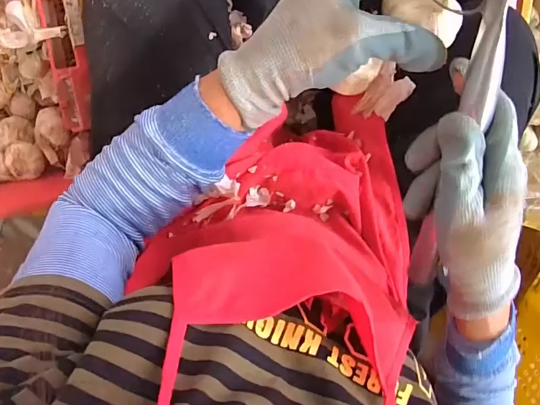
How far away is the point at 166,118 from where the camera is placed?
0.307 metres

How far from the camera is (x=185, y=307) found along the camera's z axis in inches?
9.82

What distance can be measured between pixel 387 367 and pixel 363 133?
303mm

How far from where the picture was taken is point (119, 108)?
39.7 centimetres

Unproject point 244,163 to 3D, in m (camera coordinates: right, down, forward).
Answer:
(-0.027, -0.040, 0.459)

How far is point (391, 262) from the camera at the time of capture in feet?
1.498

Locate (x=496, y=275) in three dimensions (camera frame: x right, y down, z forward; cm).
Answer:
(15.3, 5.0, 26.3)

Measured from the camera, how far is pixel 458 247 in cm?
25.7

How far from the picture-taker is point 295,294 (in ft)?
0.810

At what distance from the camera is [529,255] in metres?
0.661

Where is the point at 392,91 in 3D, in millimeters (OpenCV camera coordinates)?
(90, -75, 302)

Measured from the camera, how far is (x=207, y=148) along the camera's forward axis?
12.23 inches

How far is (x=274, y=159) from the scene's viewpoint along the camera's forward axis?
464mm
